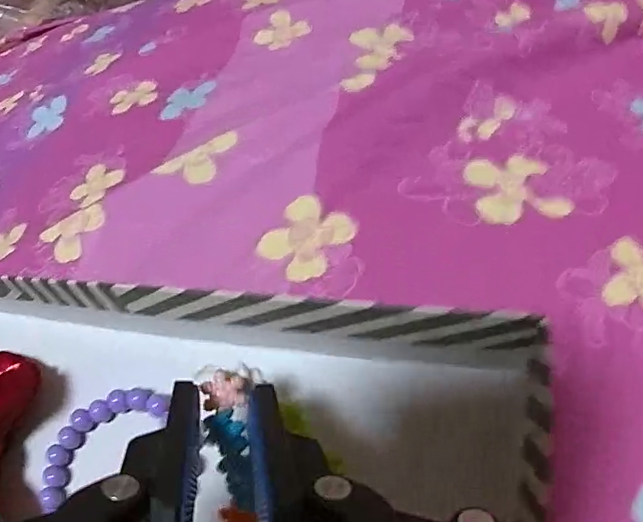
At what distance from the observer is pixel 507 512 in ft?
0.401

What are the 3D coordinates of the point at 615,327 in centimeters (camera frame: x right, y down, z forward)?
(11.4, 2.3, 15.2)

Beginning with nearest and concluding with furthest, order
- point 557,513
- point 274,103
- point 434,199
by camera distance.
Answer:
point 557,513 < point 434,199 < point 274,103

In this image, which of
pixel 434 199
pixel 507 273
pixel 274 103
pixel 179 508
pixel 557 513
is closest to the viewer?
pixel 179 508

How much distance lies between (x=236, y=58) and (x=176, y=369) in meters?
0.232

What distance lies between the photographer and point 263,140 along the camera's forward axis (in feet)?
0.750

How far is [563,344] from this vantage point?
15.4cm

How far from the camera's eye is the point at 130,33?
39.5 centimetres

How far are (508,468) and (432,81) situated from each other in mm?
189

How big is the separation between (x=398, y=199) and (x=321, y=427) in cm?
10.3

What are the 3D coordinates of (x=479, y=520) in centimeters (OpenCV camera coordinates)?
(3.0, 4.4, 7.0)

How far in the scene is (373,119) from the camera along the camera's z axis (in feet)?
0.730

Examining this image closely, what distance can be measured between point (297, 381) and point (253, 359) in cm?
1.9

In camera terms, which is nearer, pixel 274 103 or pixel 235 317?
pixel 235 317

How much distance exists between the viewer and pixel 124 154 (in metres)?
0.271

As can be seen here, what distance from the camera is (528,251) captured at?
178 mm

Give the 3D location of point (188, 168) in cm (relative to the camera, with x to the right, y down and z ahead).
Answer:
(-6.6, -4.8, 22.6)

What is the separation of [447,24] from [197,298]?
9.47 inches

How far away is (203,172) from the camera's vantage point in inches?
8.80

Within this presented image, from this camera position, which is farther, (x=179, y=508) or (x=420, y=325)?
(x=420, y=325)

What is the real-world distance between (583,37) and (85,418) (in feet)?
1.084

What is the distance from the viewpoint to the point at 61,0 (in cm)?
56.4

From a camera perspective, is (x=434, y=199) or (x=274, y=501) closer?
(x=274, y=501)
